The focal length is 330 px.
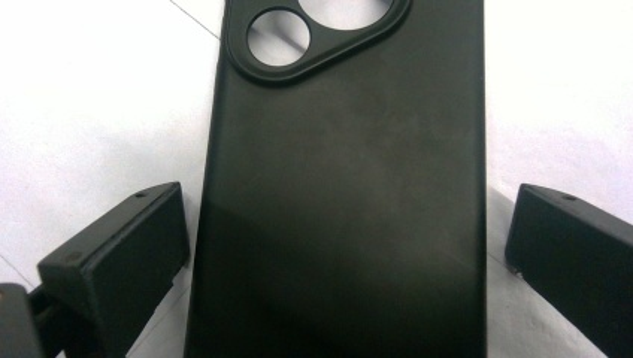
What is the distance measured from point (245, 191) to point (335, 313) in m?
0.040

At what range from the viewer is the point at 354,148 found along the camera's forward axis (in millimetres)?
88

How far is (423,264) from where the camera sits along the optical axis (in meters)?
0.085

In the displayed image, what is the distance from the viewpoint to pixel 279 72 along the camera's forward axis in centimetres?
8.9

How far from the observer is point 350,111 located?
8.9 cm

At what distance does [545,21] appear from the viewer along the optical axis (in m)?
0.104

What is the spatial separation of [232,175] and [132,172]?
35mm

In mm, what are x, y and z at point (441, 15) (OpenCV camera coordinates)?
(36, -46, 92)

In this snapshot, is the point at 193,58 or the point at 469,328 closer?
the point at 469,328

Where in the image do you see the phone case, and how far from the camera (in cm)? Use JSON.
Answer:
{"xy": [344, 185], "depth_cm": 8.7}

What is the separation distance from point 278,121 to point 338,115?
0.016m

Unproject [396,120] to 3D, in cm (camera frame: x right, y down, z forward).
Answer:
(2.2, -1.6, 8.9)

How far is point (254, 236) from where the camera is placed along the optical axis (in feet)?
0.284

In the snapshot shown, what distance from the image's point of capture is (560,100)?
10.1 centimetres

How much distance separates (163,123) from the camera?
101 mm
